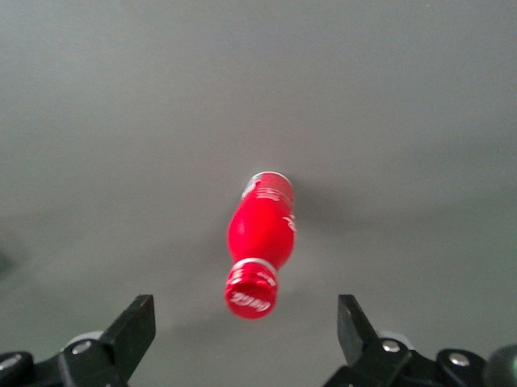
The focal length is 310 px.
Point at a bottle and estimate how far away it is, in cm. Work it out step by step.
Location: (261, 230)
Edges: (228, 243), (293, 247)
Apparent size = sqrt((293 - 228)**2 + (247 - 243)**2) = 65 px
Physical size ~ 4.4 cm
Distance from the camera = focal length * physical size / apparent size = 310 * 4.4 / 65 = 21.0 cm
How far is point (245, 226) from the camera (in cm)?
20.5
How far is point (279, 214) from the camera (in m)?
0.217
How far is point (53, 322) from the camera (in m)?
0.402
